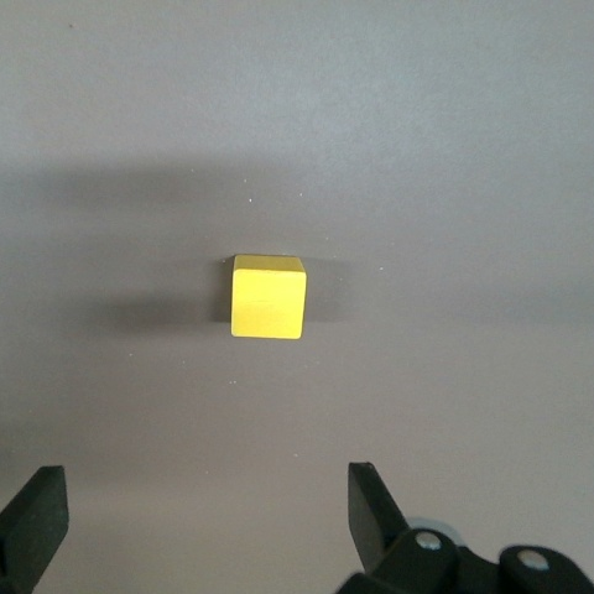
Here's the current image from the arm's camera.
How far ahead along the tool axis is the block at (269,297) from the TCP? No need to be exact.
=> 7 in
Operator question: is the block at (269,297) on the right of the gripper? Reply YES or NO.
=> YES
